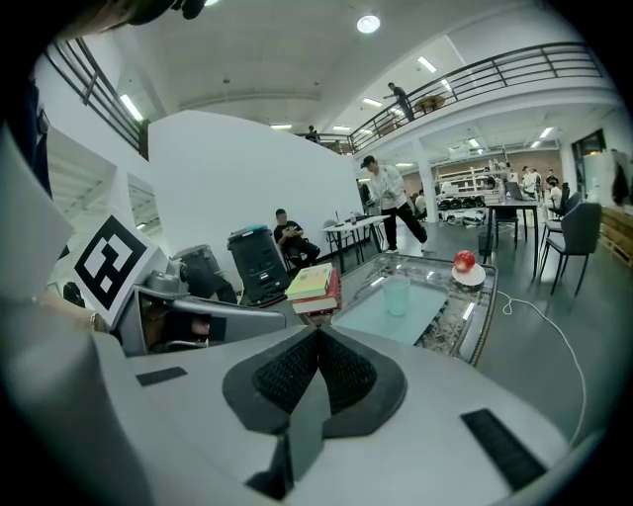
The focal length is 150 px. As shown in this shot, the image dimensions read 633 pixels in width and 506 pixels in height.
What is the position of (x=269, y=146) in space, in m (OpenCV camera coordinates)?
(-0.900, -1.978, 2.390)

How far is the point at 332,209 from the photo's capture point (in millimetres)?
3192

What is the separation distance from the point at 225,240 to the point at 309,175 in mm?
2021

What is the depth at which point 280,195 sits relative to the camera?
2578 mm

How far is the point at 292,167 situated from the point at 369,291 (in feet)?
9.322

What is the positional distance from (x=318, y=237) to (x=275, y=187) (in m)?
1.270

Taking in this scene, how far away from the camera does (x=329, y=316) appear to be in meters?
0.495

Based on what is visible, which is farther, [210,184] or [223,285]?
[210,184]

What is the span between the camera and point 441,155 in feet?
10.126

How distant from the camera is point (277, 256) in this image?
1966 mm

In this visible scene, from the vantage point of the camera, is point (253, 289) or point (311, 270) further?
point (253, 289)

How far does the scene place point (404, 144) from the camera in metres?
3.253

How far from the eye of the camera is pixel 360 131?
4350mm

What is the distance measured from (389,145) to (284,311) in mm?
5021

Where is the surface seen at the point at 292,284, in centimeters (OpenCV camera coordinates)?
(-10.7, 13.4, 61.7)

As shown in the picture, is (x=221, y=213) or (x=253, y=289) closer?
(x=253, y=289)

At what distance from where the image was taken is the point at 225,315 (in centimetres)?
9.6

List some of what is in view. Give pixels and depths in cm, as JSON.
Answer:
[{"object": "cup", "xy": [397, 296], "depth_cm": 37.2}]
